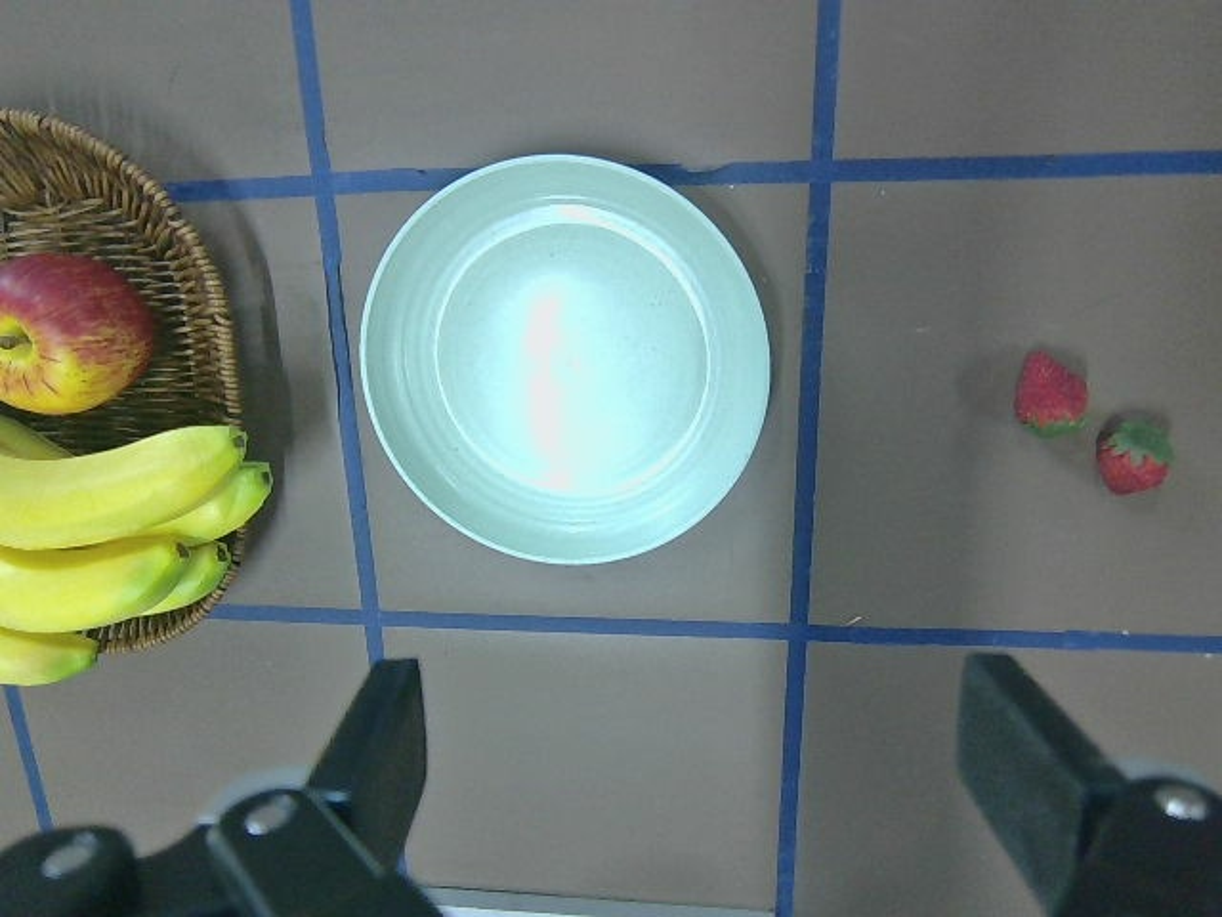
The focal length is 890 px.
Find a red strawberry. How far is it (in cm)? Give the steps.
Location: (1135, 453)
Edge pixels: (1123, 423), (1145, 489)
Size in the image = sqrt((1145 - 1123)^2 + (489 - 423)^2) = 70 px
Real size: about 3.1 cm
Distance = focal length * real size / size in the image = 890 * 3.1 / 70 = 39.4 cm
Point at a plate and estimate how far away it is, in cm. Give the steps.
Location: (566, 339)
Edge pixels: (361, 359), (768, 359)
Size in the image = 768 - 361 = 407 px
Real size: about 19.6 cm
Distance = focal length * real size / size in the image = 890 * 19.6 / 407 = 42.9 cm
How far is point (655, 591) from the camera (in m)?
0.48
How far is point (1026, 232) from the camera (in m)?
0.41
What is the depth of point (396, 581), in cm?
49.8
